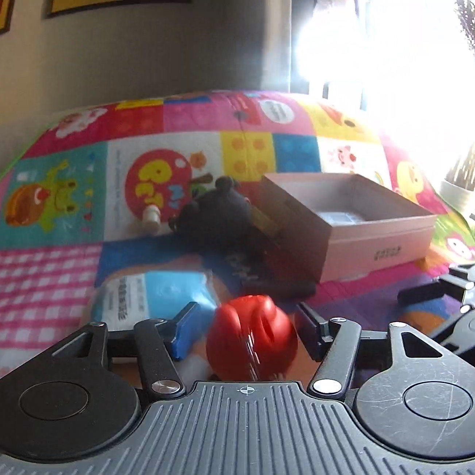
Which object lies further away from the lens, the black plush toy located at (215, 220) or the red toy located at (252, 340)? black plush toy
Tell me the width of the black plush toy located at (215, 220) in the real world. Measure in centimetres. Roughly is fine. 8
